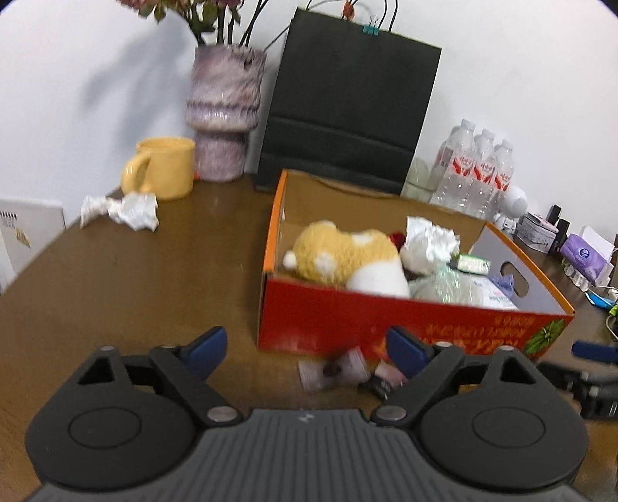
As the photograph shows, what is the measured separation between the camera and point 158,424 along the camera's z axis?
0.05 meters

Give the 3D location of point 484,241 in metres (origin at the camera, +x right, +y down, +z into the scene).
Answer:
(0.280, -0.027, 0.396)

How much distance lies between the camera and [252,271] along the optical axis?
0.29m

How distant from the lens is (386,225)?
1.307ft

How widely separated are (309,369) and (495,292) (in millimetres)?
216

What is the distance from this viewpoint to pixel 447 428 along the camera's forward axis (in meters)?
0.05

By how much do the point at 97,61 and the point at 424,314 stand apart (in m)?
0.78

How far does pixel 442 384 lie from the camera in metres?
0.07

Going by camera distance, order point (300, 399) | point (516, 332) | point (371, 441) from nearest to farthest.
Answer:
point (371, 441)
point (300, 399)
point (516, 332)

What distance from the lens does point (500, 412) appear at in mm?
50

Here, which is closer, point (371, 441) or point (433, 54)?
point (371, 441)

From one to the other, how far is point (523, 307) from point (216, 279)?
1.208 ft

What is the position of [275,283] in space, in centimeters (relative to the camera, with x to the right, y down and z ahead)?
(-1.9, 1.5, 16.7)

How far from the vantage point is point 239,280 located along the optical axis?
271mm

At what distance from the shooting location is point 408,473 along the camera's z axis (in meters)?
0.04

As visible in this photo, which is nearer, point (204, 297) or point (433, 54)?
point (204, 297)

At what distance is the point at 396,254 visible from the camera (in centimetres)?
26.2

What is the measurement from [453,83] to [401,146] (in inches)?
9.53

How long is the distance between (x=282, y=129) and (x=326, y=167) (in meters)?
0.10

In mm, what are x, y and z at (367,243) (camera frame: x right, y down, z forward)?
(54, -13, 260)

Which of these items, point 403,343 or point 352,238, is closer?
point 403,343

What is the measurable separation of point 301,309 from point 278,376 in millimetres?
55

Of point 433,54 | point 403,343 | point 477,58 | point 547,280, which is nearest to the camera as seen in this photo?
point 403,343
